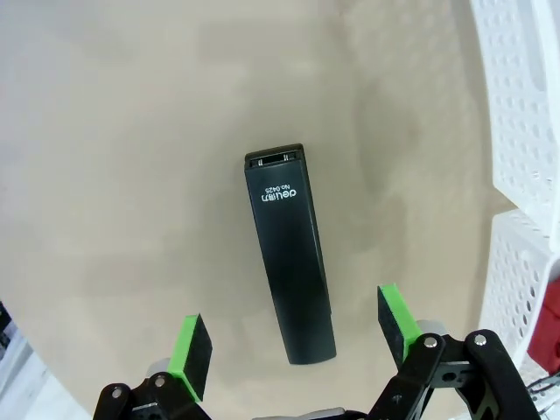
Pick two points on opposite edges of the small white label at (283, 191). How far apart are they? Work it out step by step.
Physical size ≈ 1.5 cm
Edge pixels: (262, 195), (295, 190)
Size in pixels = √((295 − 262)² + (195 − 190)²) = 33 px
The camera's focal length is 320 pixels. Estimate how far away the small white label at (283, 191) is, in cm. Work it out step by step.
Distance = focal length × physical size ÷ size in pixels = 320 × 1.5 ÷ 33 = 14.5 cm
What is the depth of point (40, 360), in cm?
25.6
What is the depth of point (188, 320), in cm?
13.5
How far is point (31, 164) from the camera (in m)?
0.17
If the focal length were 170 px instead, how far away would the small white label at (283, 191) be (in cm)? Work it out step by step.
Distance = focal length × physical size ÷ size in pixels = 170 × 1.5 ÷ 33 = 7.7 cm
